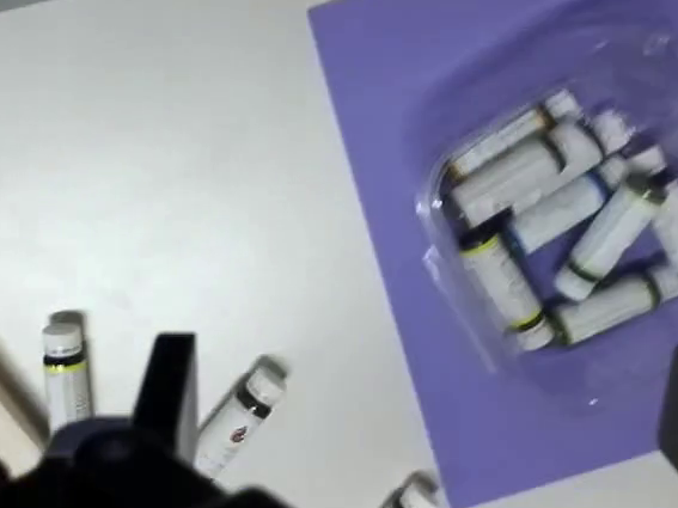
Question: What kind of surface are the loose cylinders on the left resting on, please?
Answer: A plain white surface

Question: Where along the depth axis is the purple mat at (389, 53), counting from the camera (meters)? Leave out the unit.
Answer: 0.488

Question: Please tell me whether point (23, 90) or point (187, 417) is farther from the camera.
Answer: point (23, 90)

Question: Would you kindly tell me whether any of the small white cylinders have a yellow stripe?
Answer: Yes, some do

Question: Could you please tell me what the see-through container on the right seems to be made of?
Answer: Clear plastic

